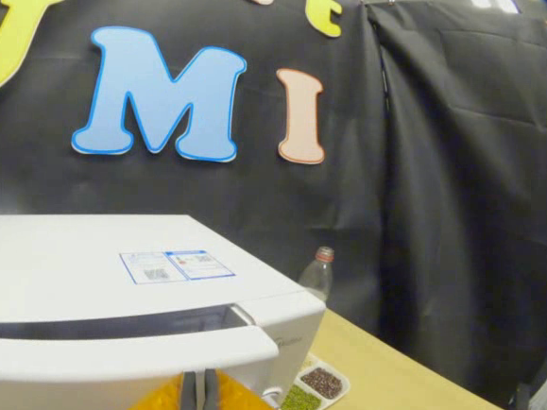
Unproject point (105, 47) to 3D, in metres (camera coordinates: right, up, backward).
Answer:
(-0.301, 0.373, -0.458)

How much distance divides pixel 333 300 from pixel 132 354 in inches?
34.94

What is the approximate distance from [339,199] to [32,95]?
0.864 m

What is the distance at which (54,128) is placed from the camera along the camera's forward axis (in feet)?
1.383

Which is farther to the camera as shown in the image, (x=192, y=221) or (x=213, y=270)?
(x=192, y=221)

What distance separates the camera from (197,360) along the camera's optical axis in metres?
0.134

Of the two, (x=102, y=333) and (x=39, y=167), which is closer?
(x=102, y=333)

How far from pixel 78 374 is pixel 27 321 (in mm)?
61

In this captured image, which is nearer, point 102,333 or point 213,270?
point 102,333

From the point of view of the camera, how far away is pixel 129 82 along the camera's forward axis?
50.6cm

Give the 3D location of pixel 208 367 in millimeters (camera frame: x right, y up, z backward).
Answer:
(-30, -97, -135)

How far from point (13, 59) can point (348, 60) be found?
3.371 feet

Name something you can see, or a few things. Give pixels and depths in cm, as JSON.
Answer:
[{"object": "white microwave", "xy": [47, 270], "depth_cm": 18.5}]

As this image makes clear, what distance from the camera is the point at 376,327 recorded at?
40.65 inches

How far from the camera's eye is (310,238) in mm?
871

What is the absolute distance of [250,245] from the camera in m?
0.754

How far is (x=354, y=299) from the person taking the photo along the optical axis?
0.974 m

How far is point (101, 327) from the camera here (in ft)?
0.499
